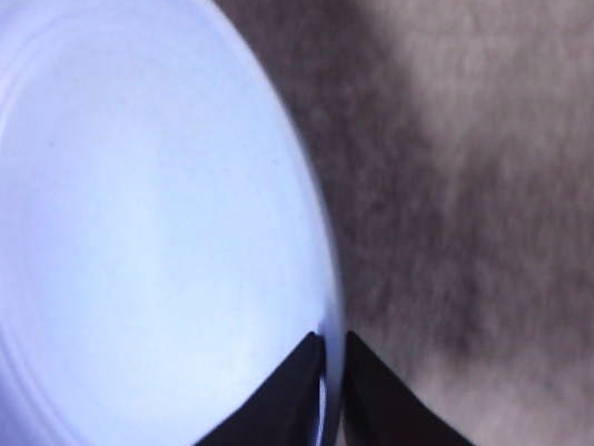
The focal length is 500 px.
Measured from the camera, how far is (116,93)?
15.2cm

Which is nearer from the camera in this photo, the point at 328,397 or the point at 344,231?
the point at 328,397

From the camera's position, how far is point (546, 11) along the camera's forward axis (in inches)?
4.01

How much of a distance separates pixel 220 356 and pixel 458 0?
11.1cm

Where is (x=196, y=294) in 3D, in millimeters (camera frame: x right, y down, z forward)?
(-29, 21, 150)

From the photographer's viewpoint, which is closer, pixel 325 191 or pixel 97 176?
pixel 325 191

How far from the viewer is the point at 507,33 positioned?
0.348 ft

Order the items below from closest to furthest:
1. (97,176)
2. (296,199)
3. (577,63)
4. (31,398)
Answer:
(577,63) < (296,199) < (97,176) < (31,398)

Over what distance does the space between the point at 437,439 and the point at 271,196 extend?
0.076 meters

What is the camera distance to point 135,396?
0.165 meters

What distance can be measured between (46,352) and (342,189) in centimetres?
12.7

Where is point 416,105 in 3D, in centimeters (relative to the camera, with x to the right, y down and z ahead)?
(2.8, -2.8, 11.8)

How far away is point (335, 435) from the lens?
0.105 metres

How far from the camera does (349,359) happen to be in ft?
0.347

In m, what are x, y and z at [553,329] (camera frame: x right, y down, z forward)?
(0.057, 0.024, 0.109)

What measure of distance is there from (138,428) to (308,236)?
0.293 ft

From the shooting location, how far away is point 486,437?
0.121 m

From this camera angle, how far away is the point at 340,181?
0.430 ft

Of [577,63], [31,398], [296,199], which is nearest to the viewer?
[577,63]

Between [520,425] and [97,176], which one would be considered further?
[97,176]

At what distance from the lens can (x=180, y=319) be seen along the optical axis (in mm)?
154

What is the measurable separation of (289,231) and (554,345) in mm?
68
